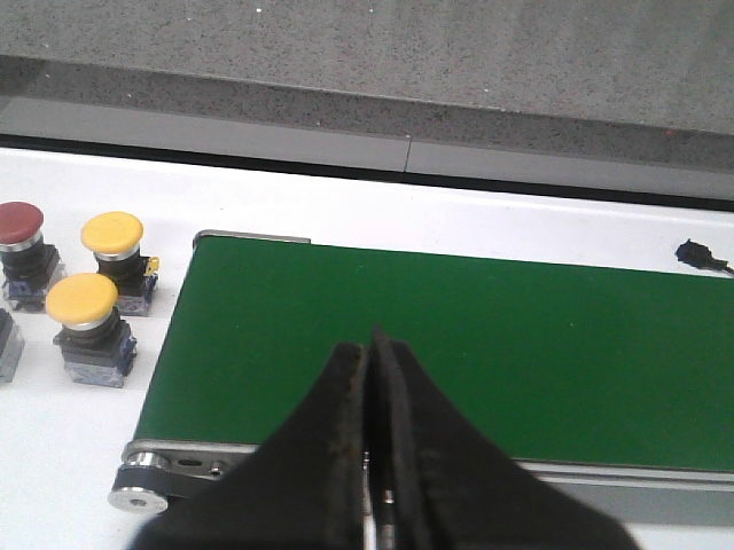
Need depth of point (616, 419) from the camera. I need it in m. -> about 0.323 m
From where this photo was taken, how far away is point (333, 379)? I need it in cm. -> about 9.3 cm
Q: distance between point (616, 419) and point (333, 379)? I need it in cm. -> about 28.2 cm
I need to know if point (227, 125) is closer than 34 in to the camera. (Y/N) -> Y
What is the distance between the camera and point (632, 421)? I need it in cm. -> about 32.3 cm
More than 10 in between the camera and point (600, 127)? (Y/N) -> Y
